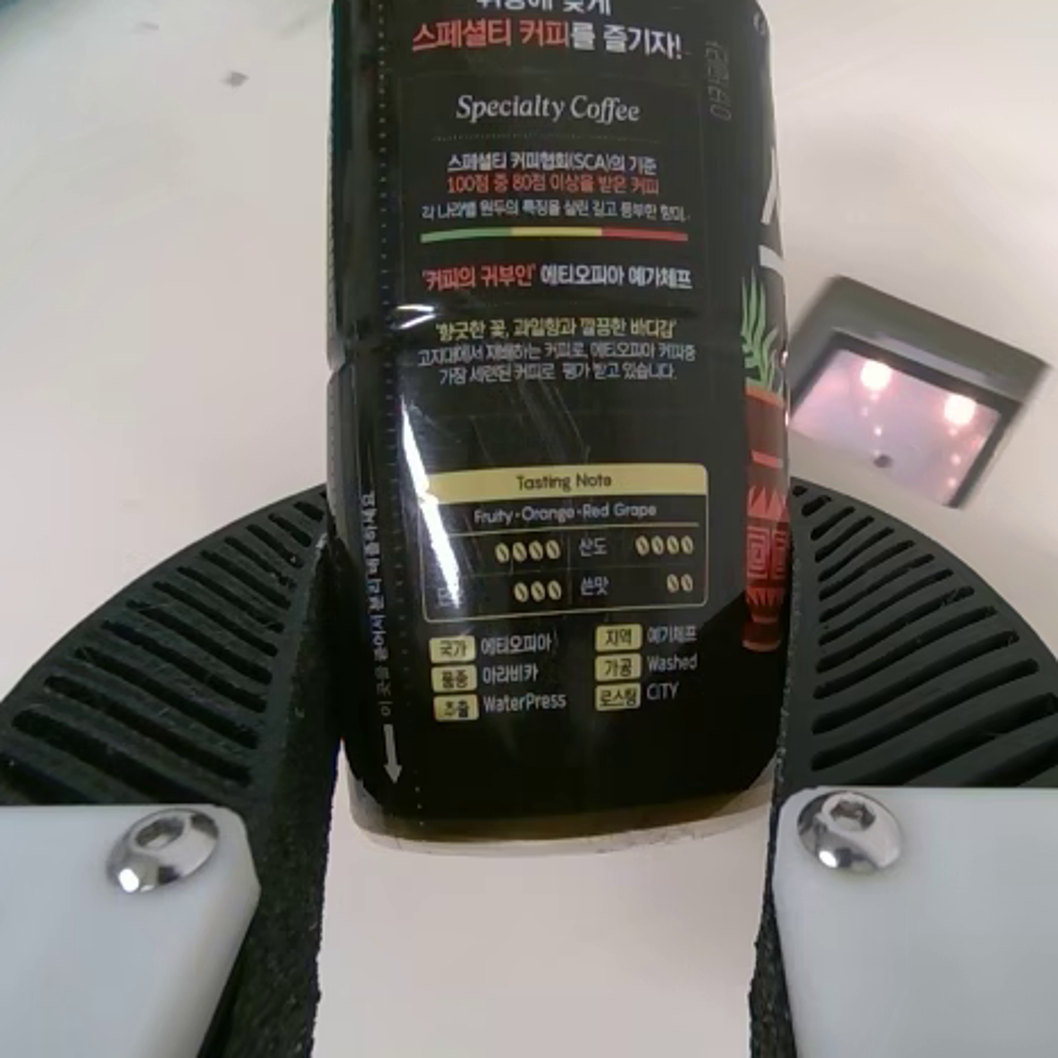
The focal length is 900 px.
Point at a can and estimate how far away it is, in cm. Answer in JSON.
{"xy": [557, 309], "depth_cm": 9.6}
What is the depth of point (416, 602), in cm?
9.5
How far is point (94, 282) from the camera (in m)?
0.278
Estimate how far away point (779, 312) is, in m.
0.110
